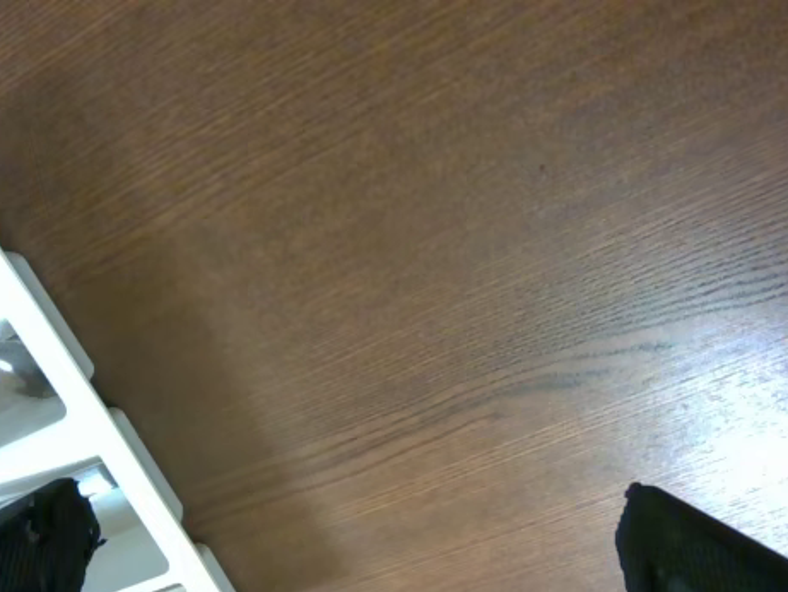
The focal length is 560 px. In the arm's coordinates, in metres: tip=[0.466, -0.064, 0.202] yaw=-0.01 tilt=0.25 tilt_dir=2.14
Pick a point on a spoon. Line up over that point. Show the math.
Spoon: pixel (2, 368)
Where the gripper would land: (408, 285)
Offset right in the picture ~ -0.250 m
Offset up in the picture ~ -0.060 m
Picture right, in the arm's axes = (cos(yaw), sin(yaw)) = (cos(-0.01), sin(-0.01)) = (1.000, -0.010)
Picture up, in the arm's axes = (-sin(yaw), cos(yaw)) = (0.010, 1.000)
Move = offset right * picture right + offset up * picture up = -0.250 * (1.000, -0.010) + (-0.060) * (0.010, 1.000) = (-0.251, -0.057) m
New position = tip + move = (0.466, -0.064) + (-0.251, -0.057) = (0.215, -0.121) m
Length of the move = sqrt((-0.251)**2 + (-0.057)**2) = 0.257 m
Lined up already (within 0.02 m)? 0.257 >= 0.02, so no
